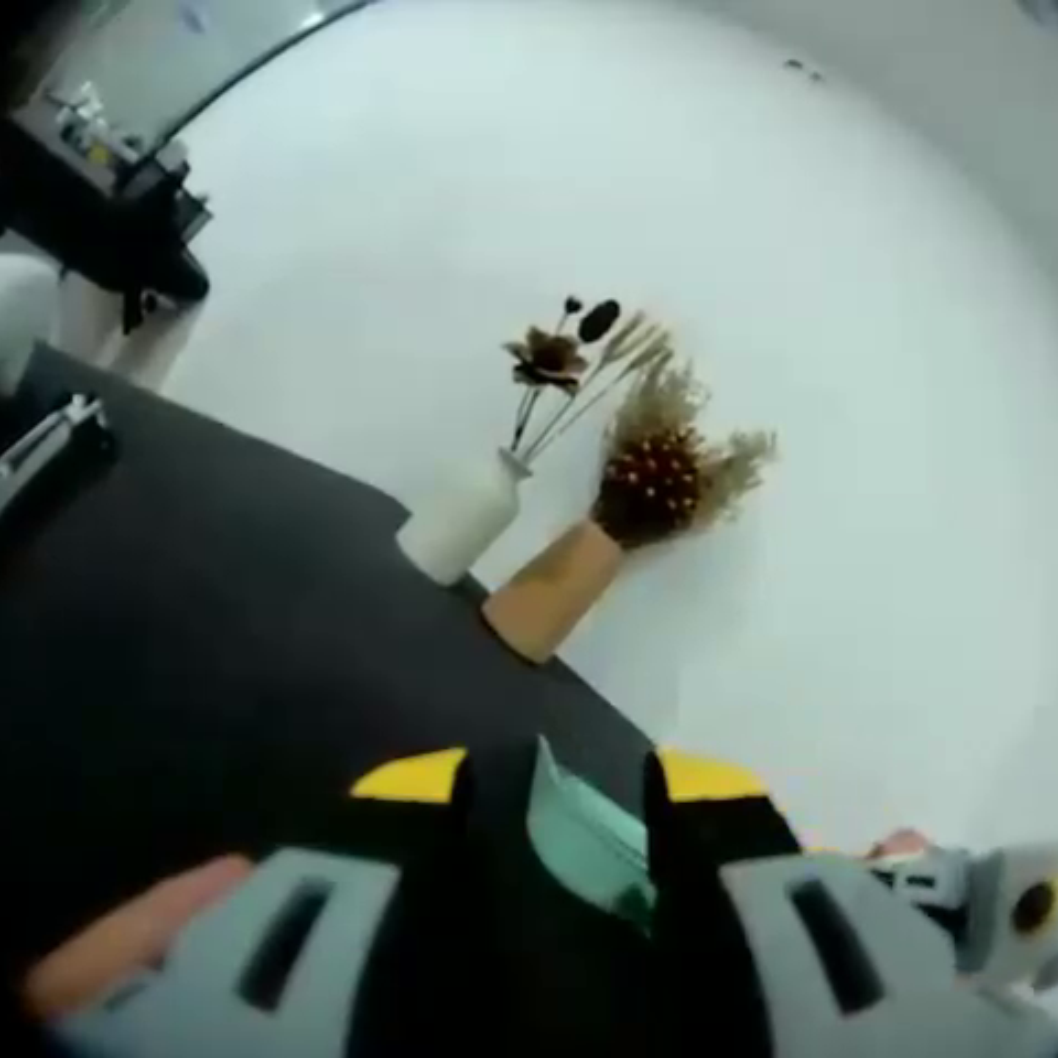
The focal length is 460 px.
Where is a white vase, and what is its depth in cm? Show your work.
Location: (448, 530)
Edge pixels: (440, 485), (495, 540)
Size in pixels = √((495 - 440)² + (540 - 485)²) = 78 px
Physical size ≈ 7.2 cm
Distance = focal length × physical size / size in pixels = 460 × 7.2 / 78 = 42.5 cm
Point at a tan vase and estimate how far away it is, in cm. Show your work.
Location: (563, 583)
Edge pixels: (531, 563), (582, 614)
Size in pixels = √((582 - 531)² + (614 - 563)²) = 72 px
Physical size ≈ 7.0 cm
Distance = focal length × physical size / size in pixels = 460 × 7.0 / 72 = 44.7 cm
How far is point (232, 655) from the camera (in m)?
0.12
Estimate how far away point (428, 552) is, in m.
0.41
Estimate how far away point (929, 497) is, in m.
0.57
